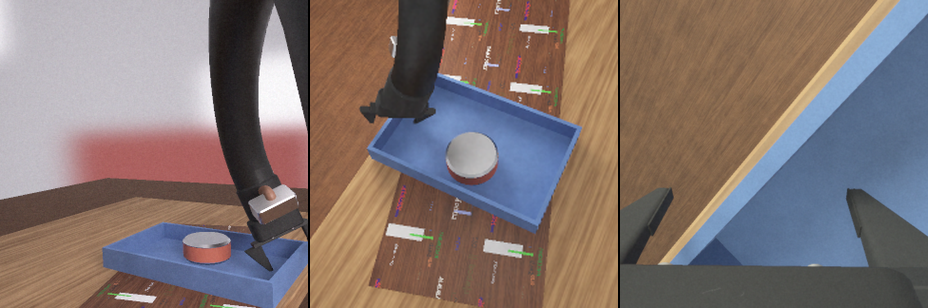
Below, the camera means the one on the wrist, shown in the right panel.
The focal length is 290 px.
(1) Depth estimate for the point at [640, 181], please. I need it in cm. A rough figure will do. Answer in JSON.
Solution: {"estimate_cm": 120}
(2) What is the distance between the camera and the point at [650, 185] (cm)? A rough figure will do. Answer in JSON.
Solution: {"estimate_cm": 119}
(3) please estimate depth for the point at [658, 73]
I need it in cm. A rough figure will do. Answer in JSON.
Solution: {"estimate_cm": 98}
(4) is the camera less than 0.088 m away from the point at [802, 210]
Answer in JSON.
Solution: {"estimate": false}
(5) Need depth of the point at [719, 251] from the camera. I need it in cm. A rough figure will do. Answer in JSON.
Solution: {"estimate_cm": 16}
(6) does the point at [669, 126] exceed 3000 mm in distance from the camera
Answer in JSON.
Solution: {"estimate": false}
